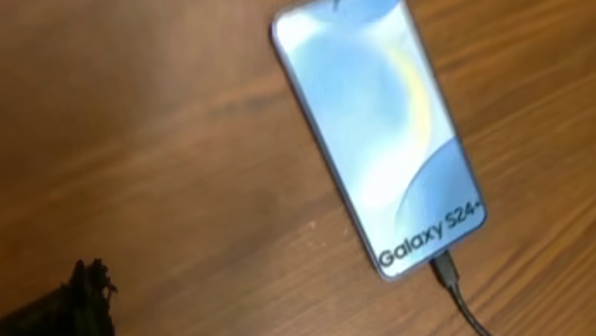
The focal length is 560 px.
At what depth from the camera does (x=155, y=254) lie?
29.1 cm

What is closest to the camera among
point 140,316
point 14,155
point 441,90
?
point 14,155

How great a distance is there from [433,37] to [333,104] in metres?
0.074

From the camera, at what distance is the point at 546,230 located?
34.7cm

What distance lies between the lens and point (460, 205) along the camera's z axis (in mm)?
318

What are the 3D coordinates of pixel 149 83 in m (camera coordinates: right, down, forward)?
(-0.070, -0.041, 0.279)

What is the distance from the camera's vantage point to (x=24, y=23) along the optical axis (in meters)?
0.263

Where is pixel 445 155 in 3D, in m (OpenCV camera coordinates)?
(0.084, -0.007, 0.311)

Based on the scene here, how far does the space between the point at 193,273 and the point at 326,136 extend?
0.311ft

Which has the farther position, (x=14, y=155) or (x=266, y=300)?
(x=266, y=300)

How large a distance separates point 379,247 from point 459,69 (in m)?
0.112

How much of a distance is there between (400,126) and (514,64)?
0.291ft

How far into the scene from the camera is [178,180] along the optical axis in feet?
0.946

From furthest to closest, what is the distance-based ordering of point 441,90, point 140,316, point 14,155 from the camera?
point 441,90 > point 140,316 > point 14,155

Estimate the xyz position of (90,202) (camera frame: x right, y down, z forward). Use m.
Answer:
(-0.095, 0.015, 0.281)

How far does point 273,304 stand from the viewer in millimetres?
309

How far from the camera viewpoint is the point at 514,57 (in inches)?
12.78

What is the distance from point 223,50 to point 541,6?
197mm

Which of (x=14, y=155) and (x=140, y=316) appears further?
(x=140, y=316)

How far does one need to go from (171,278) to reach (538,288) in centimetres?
22.5

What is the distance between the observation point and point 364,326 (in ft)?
1.061

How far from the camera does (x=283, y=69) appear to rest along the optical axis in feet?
0.959

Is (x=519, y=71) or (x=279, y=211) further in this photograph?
(x=519, y=71)
